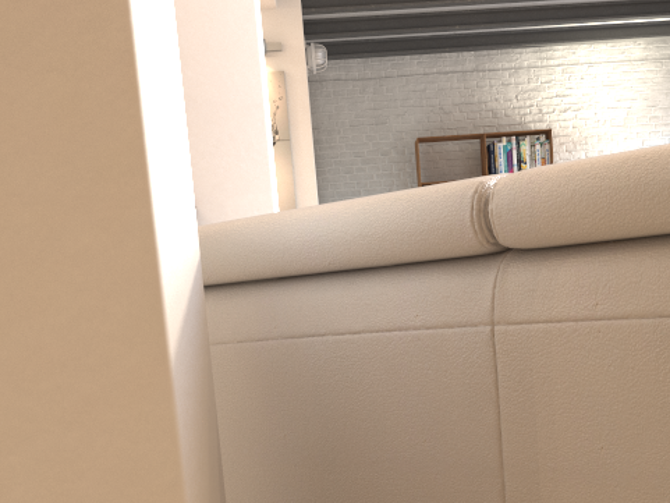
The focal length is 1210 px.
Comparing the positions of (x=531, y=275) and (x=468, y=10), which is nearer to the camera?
(x=531, y=275)

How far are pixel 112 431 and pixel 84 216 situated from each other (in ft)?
0.76

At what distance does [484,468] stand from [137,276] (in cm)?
49

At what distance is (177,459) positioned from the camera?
135 centimetres

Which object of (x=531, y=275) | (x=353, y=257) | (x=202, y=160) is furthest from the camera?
(x=202, y=160)

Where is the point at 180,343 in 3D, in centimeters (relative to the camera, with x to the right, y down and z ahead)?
(-18, 11, 145)

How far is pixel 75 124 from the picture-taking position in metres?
1.37

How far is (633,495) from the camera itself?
4.40 feet

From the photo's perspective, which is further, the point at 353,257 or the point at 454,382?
the point at 353,257

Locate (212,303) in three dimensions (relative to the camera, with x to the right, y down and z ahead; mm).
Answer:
(-194, 83, 1974)

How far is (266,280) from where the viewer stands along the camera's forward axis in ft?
6.27

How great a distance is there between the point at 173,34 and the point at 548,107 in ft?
36.9

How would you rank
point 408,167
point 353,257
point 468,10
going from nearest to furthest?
point 353,257 < point 468,10 < point 408,167

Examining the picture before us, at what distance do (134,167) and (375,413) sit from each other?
50 centimetres

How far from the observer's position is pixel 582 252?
143 centimetres

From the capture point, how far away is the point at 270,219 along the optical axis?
183cm

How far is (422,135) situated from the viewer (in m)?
12.7

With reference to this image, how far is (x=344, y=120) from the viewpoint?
12696mm

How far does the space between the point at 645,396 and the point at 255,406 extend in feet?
2.38

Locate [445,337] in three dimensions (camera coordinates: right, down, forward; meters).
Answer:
(0.14, 0.11, 1.56)

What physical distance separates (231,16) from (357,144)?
757 centimetres

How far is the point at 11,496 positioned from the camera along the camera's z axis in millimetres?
1348

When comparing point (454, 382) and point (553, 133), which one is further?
point (553, 133)
